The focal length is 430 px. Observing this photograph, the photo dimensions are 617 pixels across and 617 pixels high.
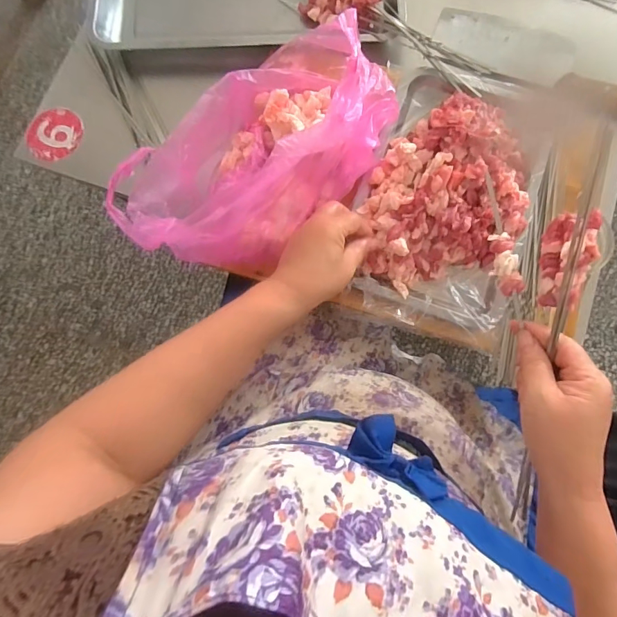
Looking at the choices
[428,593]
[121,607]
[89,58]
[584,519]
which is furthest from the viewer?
[89,58]

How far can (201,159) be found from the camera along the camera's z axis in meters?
0.523

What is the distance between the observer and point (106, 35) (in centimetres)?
59.2

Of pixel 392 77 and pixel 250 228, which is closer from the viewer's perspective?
pixel 250 228

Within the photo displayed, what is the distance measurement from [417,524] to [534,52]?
613 millimetres

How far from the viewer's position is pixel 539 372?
1.108ft

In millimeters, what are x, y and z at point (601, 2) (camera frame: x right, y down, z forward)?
(433, -451, 525)

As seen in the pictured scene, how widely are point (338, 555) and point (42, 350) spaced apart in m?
1.058

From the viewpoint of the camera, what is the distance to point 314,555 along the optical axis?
212 mm

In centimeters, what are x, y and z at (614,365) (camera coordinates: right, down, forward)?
(69.1, 12.5, 90.6)

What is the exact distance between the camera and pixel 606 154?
0.488 m

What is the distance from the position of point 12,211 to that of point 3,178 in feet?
0.286

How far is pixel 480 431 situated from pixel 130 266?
87.0cm

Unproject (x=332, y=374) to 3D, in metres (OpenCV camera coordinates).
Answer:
(0.030, 0.063, 0.459)

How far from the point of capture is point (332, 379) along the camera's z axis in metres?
0.451

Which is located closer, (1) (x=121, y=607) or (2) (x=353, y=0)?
(1) (x=121, y=607)

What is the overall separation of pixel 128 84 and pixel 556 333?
24.68 inches

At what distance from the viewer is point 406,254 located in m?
0.477

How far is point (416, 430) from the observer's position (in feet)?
1.360

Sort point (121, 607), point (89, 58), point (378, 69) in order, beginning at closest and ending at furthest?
point (121, 607) < point (378, 69) < point (89, 58)

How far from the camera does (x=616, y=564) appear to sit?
0.317 meters

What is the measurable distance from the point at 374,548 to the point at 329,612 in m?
0.033

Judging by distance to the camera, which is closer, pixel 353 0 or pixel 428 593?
pixel 428 593
